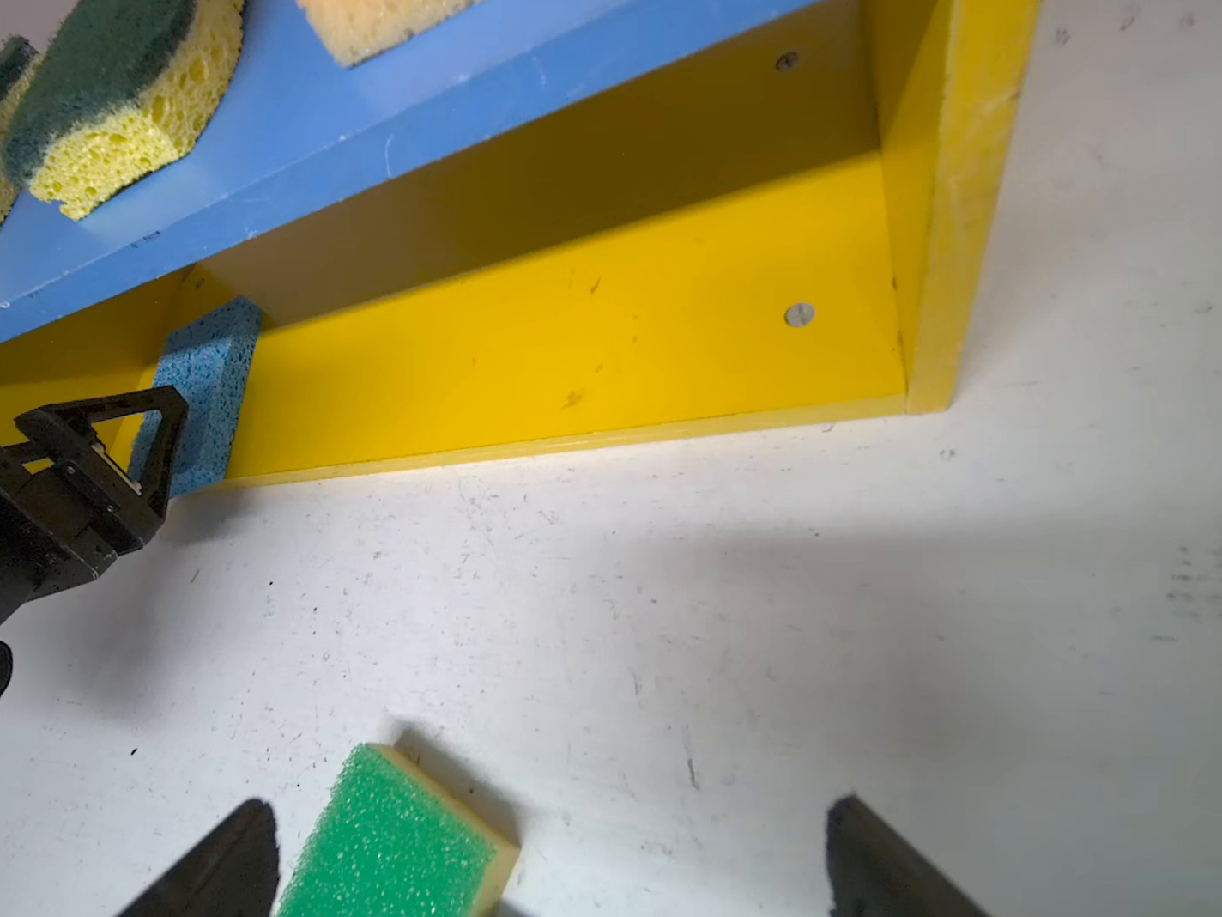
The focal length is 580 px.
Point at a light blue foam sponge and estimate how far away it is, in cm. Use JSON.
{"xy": [214, 345], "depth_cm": 36.6}
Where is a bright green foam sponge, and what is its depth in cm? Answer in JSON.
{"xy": [402, 867], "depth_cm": 19.0}
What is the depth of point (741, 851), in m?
0.167
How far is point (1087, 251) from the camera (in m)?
0.183
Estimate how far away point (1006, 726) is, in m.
0.151
